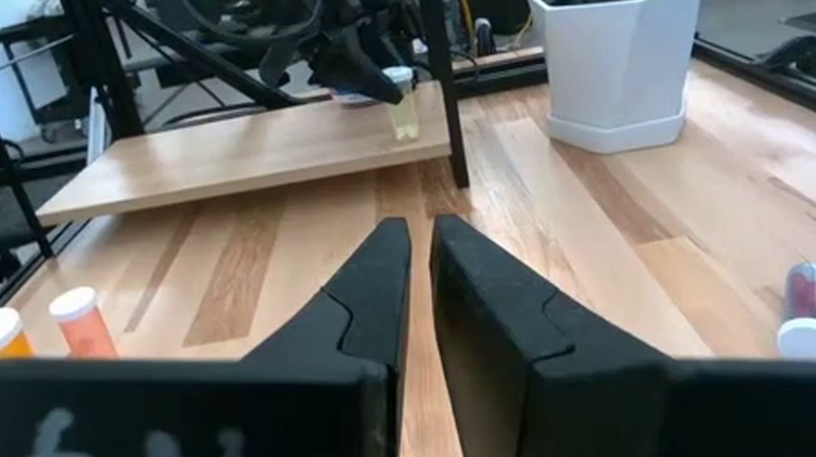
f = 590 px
Q: Robot self-check: advance 30cm in gripper direction; still short of the bottle at (x=809, y=339)? Answer yes or no.
A: no
Q: Which way is the bottle at (x=809, y=339) from the fingertips, left or right, and how far in centimeters?
A: right 20.4
Q: vertical distance from gripper axis to the bottle at (x=809, y=339) (end-effector frame) in centimeters?
A: down 13.1
